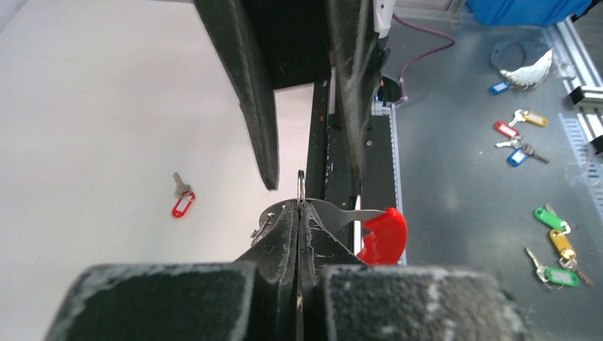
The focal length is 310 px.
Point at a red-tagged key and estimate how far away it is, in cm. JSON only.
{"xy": [503, 128], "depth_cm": 58.4}
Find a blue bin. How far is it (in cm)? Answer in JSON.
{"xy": [520, 15], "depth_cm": 70.6}
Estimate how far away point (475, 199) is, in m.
0.52
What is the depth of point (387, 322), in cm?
3.0
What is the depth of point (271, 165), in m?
0.14
